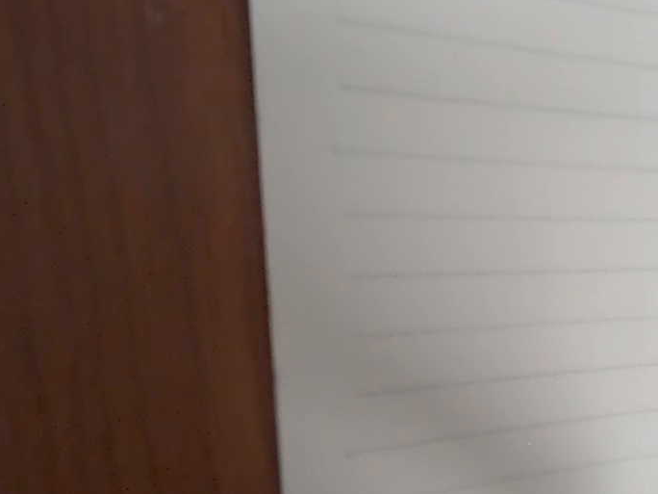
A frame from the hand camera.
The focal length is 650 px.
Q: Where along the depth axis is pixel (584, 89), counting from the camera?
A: 103 mm
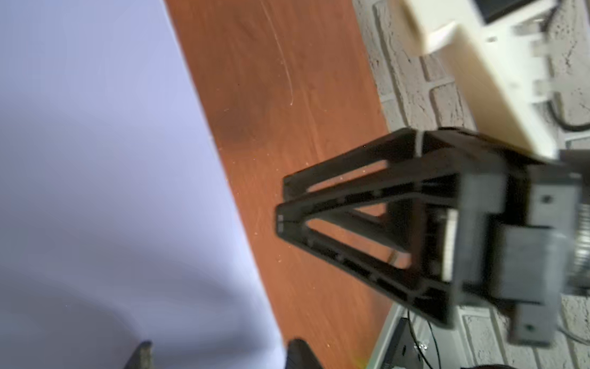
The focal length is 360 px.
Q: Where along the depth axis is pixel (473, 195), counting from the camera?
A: 156 mm
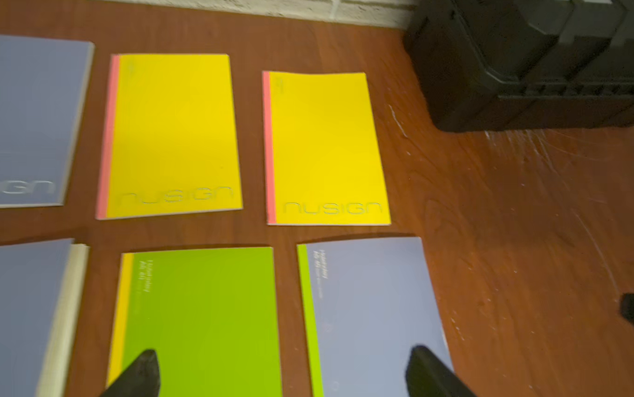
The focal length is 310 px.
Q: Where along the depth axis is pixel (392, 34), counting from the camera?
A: 514 mm
